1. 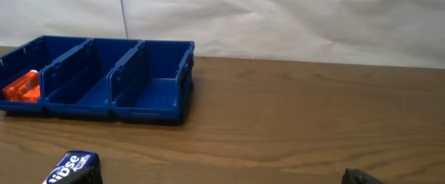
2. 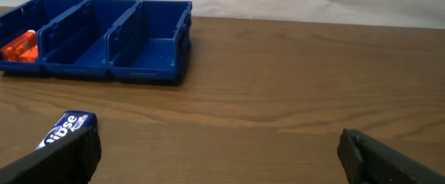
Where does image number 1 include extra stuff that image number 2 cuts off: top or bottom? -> Top.
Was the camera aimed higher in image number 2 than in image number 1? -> No.
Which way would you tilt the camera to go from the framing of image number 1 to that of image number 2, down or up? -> Down.
